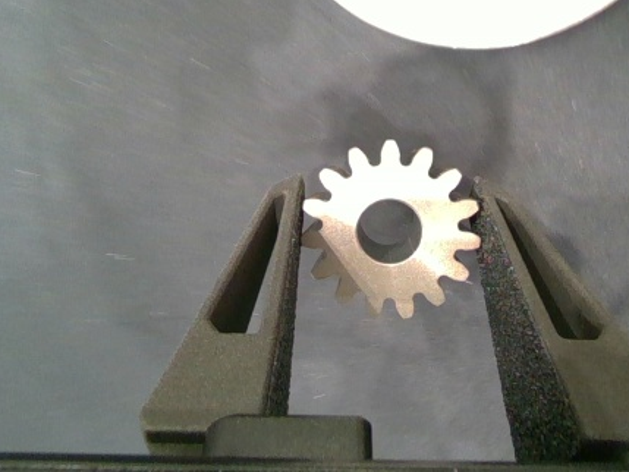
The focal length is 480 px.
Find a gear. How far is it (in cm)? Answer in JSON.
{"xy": [396, 279], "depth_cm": 11.4}
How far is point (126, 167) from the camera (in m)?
0.169
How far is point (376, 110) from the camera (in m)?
0.161
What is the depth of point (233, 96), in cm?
16.2
